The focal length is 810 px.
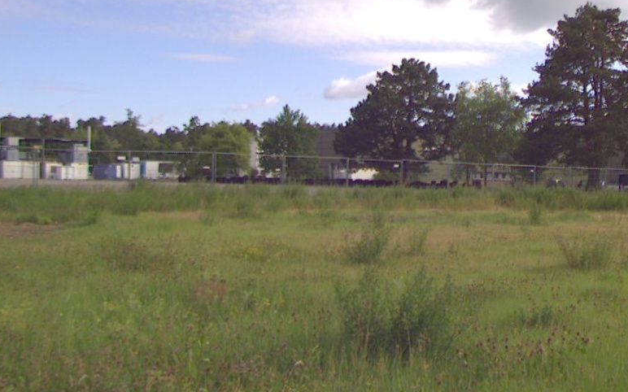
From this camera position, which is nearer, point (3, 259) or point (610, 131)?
point (3, 259)

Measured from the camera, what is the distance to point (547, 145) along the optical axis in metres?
77.7

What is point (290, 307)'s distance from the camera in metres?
8.15

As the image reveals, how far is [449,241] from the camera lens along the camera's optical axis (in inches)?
644

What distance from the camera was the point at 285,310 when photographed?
815cm

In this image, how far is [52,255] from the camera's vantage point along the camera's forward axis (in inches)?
467

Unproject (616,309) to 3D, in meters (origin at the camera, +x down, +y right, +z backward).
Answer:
(1.10, 3.06, -8.02)

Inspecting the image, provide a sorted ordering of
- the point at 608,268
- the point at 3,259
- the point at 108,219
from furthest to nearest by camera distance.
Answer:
the point at 108,219 > the point at 608,268 > the point at 3,259

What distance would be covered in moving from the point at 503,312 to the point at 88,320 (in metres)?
3.87

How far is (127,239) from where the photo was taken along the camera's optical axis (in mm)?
14885

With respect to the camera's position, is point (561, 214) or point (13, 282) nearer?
point (13, 282)

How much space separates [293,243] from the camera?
1523 centimetres

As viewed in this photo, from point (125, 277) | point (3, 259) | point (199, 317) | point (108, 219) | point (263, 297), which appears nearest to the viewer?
point (199, 317)

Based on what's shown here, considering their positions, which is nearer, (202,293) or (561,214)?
(202,293)

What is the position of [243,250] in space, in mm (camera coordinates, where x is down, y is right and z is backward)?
(832, -1084, -12780)

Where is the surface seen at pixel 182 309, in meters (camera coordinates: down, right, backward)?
(1.02, -1.21, -7.63)

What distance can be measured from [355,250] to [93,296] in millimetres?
5273

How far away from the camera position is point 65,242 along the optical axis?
13940 mm

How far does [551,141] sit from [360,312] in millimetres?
73907

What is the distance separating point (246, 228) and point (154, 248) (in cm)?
461

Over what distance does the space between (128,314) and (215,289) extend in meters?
1.05

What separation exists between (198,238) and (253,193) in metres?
12.2

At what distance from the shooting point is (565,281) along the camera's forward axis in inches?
420
